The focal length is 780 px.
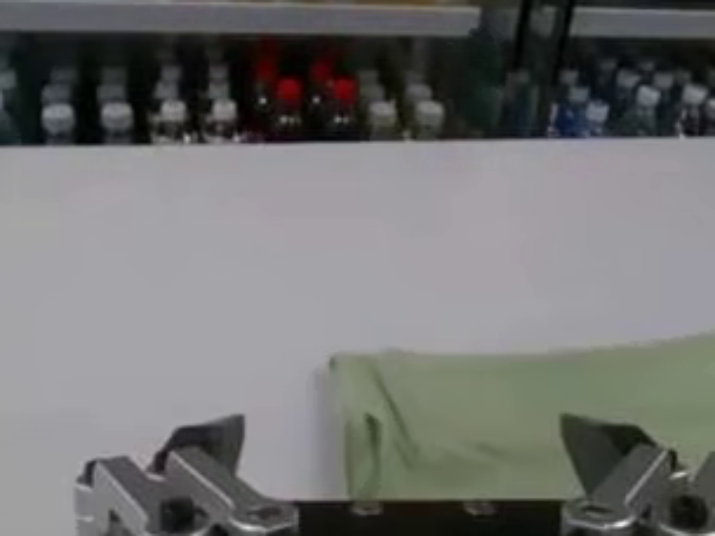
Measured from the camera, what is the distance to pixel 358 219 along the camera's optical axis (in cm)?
44.1

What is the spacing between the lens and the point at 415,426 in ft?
1.042

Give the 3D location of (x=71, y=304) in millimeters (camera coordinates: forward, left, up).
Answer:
(361, 133, -17)

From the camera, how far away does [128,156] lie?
0.473m

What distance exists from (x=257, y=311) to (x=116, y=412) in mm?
84

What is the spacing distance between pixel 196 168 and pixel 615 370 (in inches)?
10.49

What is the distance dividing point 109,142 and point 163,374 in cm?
74.7

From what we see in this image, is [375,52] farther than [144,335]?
Yes

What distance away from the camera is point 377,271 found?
40.3 centimetres

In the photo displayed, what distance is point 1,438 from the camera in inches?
11.64

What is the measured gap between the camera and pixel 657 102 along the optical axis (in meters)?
1.203

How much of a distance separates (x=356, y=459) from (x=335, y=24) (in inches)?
30.55

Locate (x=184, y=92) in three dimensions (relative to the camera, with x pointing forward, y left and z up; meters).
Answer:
(1.083, 0.243, 0.246)

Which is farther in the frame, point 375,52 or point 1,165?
point 375,52

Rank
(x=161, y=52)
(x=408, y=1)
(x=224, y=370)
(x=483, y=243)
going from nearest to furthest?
(x=224, y=370), (x=483, y=243), (x=408, y=1), (x=161, y=52)

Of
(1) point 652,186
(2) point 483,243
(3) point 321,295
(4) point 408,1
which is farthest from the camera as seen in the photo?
(4) point 408,1

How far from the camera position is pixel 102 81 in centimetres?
108.3

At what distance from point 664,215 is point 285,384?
0.277 meters

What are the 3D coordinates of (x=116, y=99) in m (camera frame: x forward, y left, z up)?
(1.035, 0.324, 0.226)

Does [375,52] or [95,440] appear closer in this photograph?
[95,440]

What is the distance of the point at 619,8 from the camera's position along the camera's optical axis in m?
1.061

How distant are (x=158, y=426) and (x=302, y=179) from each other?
0.205 m

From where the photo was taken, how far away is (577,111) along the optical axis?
46.59 inches
